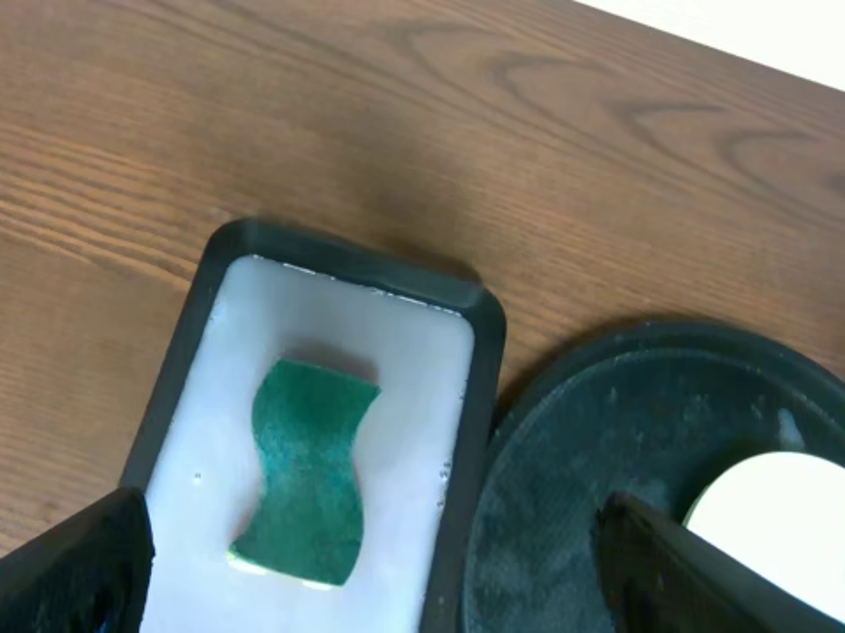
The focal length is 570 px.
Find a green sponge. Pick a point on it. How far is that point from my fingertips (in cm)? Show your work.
Where the fingertips would meet: at (367, 519), depth ≈ 9.5 cm
Green sponge: at (301, 538), depth ≈ 30.5 cm
Forward = object depth - fingertip depth = 30.5 - 9.5 = 21.0 cm
Right of the fingertips ≈ -3.7 cm
Down from the fingertips ≈ 8.5 cm
Distance = √(forward² + right² + down²) = √(21.0² + (-3.7)² + 8.5²) = 23.0 cm
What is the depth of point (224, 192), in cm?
39.1
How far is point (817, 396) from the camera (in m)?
0.400
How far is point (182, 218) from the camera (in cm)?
38.1
